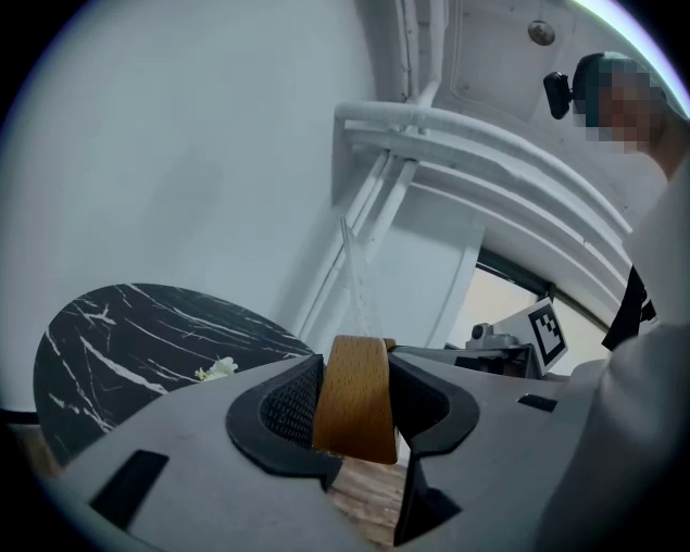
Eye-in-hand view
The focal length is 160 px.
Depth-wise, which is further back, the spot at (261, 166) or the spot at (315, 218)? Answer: the spot at (315, 218)
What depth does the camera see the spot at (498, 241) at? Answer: approximately 938 mm
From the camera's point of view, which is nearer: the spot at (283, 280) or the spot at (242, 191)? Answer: the spot at (242, 191)
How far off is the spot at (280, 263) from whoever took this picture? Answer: approximately 1003 mm
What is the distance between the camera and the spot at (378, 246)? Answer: approximately 876 mm
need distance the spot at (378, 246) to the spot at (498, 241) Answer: approximately 956 mm
